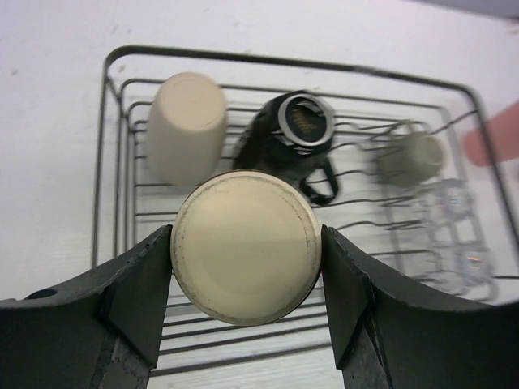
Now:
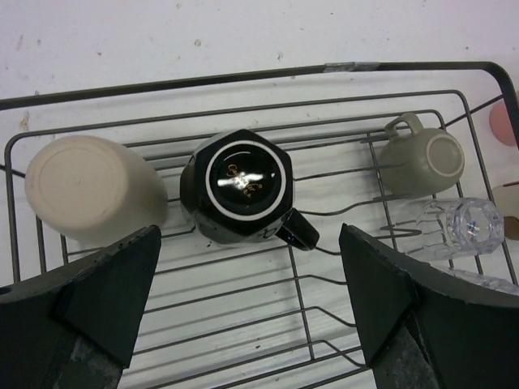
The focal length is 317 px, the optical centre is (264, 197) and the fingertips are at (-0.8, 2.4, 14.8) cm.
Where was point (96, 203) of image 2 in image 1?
[203, 118]
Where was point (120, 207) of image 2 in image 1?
[217, 125]
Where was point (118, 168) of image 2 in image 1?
[220, 99]
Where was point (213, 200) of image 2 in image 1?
[284, 128]
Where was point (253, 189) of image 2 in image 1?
[309, 128]
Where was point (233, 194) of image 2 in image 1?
[296, 128]
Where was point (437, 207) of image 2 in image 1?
[426, 190]
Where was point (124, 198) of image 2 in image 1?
[220, 121]
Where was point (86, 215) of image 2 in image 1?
[196, 124]
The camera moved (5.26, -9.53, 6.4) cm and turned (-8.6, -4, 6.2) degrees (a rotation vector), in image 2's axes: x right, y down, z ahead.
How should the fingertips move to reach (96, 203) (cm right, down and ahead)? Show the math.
In image 1: (203, 118)
Lens distortion: small
Without the rotation = (203, 118) rotated by (8.6, 4, -6.2) degrees = (212, 73)
Parallax in y = 73 - 203 = -130 px
Pixels from centre = 73 - 197 = -124 px
Depth = (focal length × move down - pixels from centre × move ahead) / parallax = (317 × (-9.53) - (-124) × 6.4) / (-130) = (-3021.01 - (-793.6)) / (-130) = -2227.41 / (-130) = 17.1 cm
Right of the camera = (x - centre x) × depth / focal length = (96 - 264) × 17.1 / 317 = -9.1 cm
Down from the camera = (y - centre y) × depth / focal length = (203 - 197) × 17.1 / 317 = 0.3 cm
Offset = (right, down, depth) - fingertips = (-9.1, 0.3, 17.1) - (-0.8, 2.4, 14.8) = (-8.3, -2.1, 2.3) cm
Between the fingers? no
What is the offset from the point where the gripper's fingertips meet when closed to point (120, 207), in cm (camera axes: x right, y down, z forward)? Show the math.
In image 1: (217, 125)
Lens distortion: small
Without the rotation = (217, 125) rotated by (8.6, 4, -6.2) degrees = (227, 78)
Parallax in y = 78 - 207 = -129 px
Pixels from centre = 78 - 197 = -119 px
Depth = (focal length × move down - pixels from centre × move ahead) / parallax = (317 × (-9.53) - (-119) × 6.4) / (-129) = (-3021.01 - (-761.6)) / (-129) = -2259.41 / (-129) = 17.5 cm
Right of the camera = (x - centre x) × depth / focal length = (120 - 264) × 17.5 / 317 = -7.9 cm
Down from the camera = (y - centre y) × depth / focal length = (207 - 197) × 17.5 / 317 = 0.6 cm
Offset = (right, down, depth) - fingertips = (-7.9, 0.6, 17.5) - (-0.8, 2.4, 14.8) = (-7.1, -1.8, 2.7) cm
Between the fingers? no
